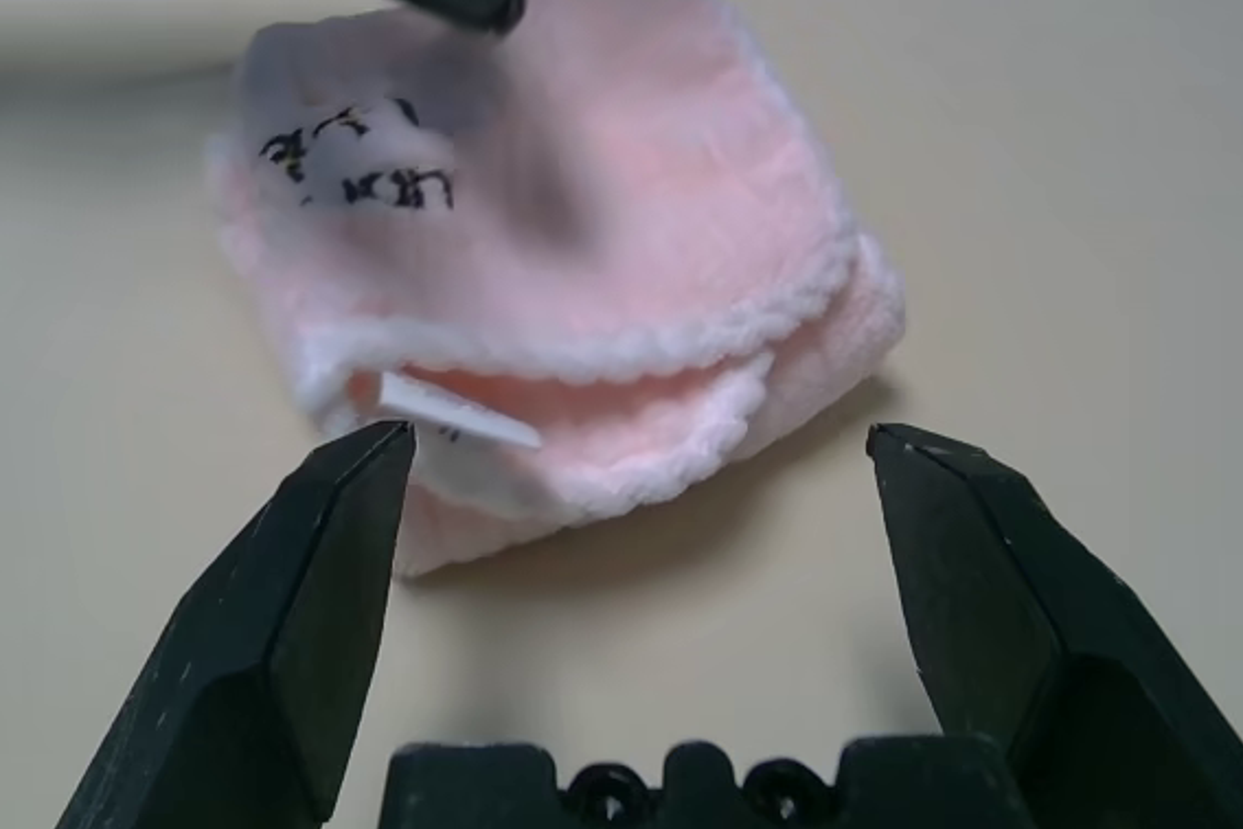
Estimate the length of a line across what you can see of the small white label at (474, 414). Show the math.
Physical size: about 2.9 cm
Edges: (381, 391), (534, 429)
Size in the image = sqrt((534 - 381)^2 + (429 - 391)^2) = 158 px
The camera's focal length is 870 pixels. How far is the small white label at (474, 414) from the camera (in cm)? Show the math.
Distance = focal length * physical size / size in the image = 870 * 2.9 / 158 = 16.0 cm
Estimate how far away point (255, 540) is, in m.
0.091
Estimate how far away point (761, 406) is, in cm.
18.1
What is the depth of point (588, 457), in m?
0.165
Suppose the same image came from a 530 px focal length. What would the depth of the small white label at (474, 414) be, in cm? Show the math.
Distance = focal length * physical size / size in the image = 530 * 2.9 / 158 = 9.7 cm
